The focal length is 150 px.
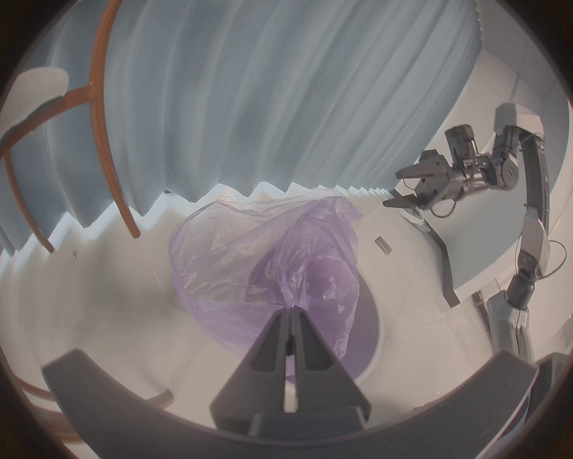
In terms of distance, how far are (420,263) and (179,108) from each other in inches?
60.16

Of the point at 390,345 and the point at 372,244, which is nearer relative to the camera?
the point at 390,345

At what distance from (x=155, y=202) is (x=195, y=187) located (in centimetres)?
18.6

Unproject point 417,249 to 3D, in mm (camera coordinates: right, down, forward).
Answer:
(1120, 161, 1068)

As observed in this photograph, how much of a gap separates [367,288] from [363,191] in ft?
4.33

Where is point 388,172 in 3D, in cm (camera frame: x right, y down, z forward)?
(94.9, -53.2, 123.0)

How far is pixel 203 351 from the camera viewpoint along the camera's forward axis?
260 millimetres

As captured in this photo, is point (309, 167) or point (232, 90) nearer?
point (232, 90)

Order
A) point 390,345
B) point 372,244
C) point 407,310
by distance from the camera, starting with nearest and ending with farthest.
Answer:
point 390,345 < point 407,310 < point 372,244

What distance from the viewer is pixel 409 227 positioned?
1.31m

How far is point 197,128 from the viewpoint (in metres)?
0.31

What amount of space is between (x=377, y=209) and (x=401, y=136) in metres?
0.61

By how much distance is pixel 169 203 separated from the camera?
0.47m

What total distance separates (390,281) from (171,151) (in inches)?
39.69

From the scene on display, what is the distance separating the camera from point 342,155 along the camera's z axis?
75.6 centimetres

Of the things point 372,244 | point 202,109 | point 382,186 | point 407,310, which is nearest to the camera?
point 202,109

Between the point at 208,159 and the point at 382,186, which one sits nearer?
the point at 208,159

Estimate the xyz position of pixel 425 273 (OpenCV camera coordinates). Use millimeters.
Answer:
(998, 311, 856)

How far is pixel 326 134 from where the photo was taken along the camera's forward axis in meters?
0.60

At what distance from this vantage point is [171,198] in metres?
0.49

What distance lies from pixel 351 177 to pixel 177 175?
0.99 meters

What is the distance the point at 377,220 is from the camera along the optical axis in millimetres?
1043

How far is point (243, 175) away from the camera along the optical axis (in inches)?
21.42
